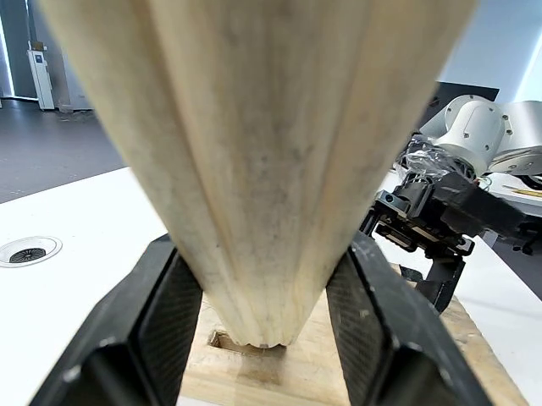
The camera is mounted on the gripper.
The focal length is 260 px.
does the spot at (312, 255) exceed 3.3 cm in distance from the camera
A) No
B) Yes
B) Yes
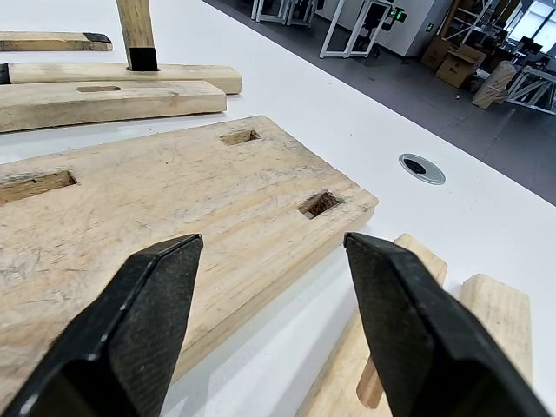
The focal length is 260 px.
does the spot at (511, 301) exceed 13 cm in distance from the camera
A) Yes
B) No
A) Yes
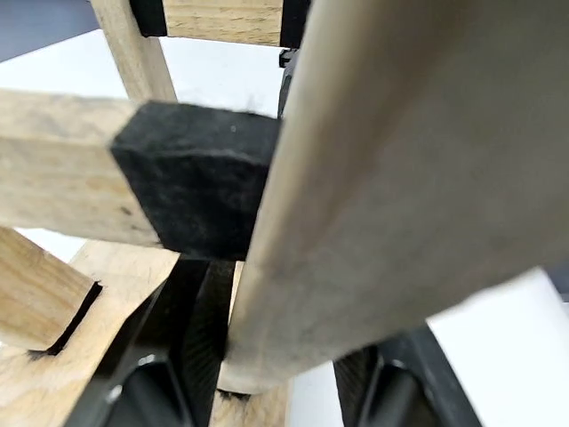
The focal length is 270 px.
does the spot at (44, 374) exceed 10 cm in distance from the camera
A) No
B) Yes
B) Yes
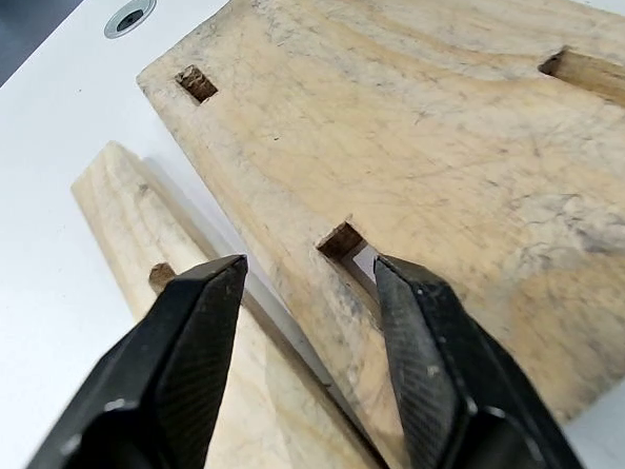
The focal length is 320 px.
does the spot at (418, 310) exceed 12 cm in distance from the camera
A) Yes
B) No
B) No
